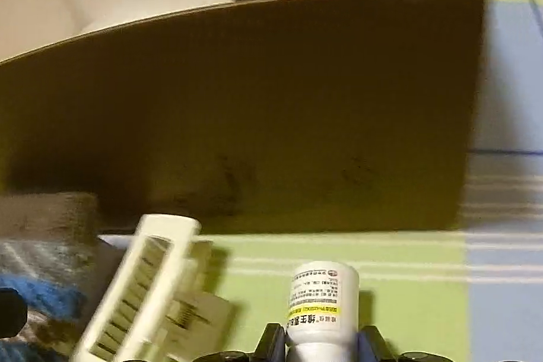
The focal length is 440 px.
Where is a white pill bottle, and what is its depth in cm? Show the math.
Location: (323, 292)
Opposite edges: (286, 326), (357, 328)
Span in pixels = sqrt((357 - 286)^2 + (328 - 326)^2) = 71 px
True span: about 2.2 cm
Depth = focal length * true span / span in pixels = 440 * 2.2 / 71 = 13.6 cm
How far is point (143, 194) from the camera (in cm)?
19.3
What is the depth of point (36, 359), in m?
0.148
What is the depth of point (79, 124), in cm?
15.5
